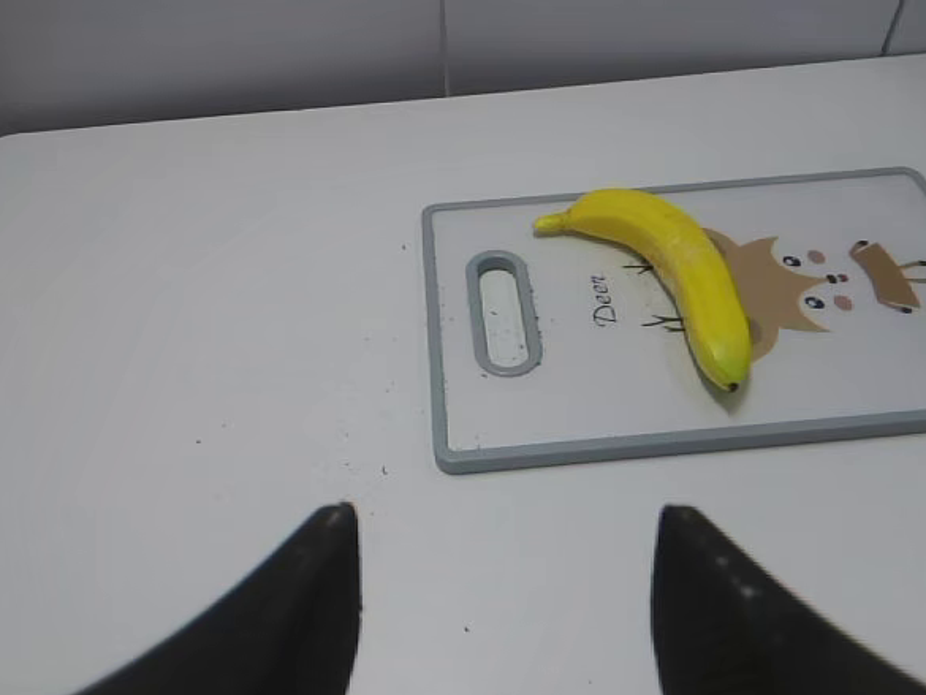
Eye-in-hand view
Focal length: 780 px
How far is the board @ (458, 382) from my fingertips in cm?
32.7 cm
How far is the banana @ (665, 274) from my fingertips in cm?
37.9 cm
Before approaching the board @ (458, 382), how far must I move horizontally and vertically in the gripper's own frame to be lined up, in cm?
left: 2.2 cm and down: 10.0 cm
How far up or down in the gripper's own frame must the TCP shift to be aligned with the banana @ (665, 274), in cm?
down: 5.0 cm
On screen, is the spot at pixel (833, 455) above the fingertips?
yes
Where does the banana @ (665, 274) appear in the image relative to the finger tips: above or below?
above
